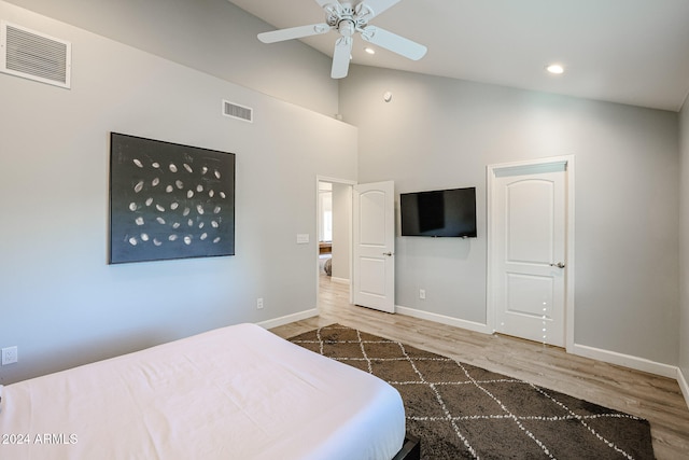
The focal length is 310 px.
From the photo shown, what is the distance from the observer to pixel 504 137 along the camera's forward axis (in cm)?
378

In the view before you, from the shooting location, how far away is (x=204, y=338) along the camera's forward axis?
2.08m

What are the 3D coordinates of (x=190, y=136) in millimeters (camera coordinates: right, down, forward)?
(-1635, -991, 3316)

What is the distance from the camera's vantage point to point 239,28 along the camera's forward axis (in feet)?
14.0

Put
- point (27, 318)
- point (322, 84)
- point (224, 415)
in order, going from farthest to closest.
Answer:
point (322, 84)
point (27, 318)
point (224, 415)

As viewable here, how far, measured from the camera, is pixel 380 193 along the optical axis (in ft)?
16.1

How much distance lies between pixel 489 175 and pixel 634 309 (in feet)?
6.44

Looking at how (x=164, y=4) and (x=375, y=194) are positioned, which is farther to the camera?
(x=375, y=194)

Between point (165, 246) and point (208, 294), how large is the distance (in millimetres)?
748

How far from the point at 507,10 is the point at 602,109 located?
1761mm

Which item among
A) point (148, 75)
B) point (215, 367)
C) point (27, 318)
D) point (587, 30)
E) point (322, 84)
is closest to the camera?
point (215, 367)

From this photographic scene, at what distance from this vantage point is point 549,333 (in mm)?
3561

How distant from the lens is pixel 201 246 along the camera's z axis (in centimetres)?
338

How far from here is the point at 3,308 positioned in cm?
232

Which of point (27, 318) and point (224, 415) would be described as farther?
point (27, 318)

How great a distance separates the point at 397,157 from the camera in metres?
4.79

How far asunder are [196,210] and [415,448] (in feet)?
9.58

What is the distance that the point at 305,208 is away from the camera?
14.8 ft

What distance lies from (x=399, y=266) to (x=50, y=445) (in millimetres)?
4173

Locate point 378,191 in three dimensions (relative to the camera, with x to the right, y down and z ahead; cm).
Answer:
(53, -61, 493)

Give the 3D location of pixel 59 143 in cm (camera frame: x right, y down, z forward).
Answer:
(-230, -70, 254)

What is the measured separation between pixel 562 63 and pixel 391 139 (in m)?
2.50

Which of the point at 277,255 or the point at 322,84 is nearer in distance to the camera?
the point at 277,255
